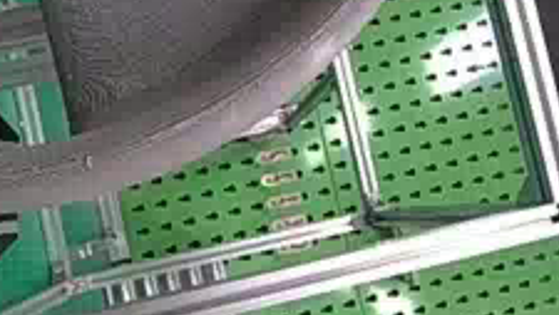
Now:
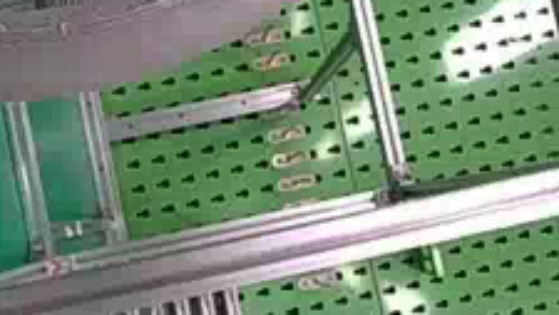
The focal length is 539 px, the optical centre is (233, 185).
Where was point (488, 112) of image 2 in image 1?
[458, 134]
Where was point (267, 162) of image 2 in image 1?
[257, 182]
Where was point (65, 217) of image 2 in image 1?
[78, 240]
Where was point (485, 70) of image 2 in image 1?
[456, 94]
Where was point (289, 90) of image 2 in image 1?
[276, 116]
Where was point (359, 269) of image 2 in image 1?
hidden
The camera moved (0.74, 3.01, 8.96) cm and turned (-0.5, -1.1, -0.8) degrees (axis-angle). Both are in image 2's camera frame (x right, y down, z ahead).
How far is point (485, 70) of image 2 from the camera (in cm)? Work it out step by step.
Match in image 1: (456, 94)
Lens distortion: small
Corrected for the turn = (456, 94) rotated by (0.5, 1.1, 0.8) degrees = (470, 92)
Shift in y = 92 - 70 = 22 px
Pixels from centre = 92 - 185 = -93 px
Depth = (focal length * move down - pixels from centre * move ahead) / shift = (539 * 3.01 - (-93) * 8.96) / 22 = (1622.39 - (-833.28)) / 22 = 2455.67 / 22 = 111.6 cm
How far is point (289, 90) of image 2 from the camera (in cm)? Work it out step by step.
Match in image 1: (276, 116)
Lens distortion: small
Corrected for the turn = (276, 116) rotated by (0.5, 1.1, 0.8) degrees = (287, 112)
Shift in y = 112 - 90 = 22 px
Pixels from centre = 112 - 185 = -73 px
Depth = (focal length * move down - pixels from centre * move ahead) / shift = (539 * 3.01 - (-73) * 8.96) / 22 = (1622.39 - (-654.08)) / 22 = 2276.47 / 22 = 103.5 cm
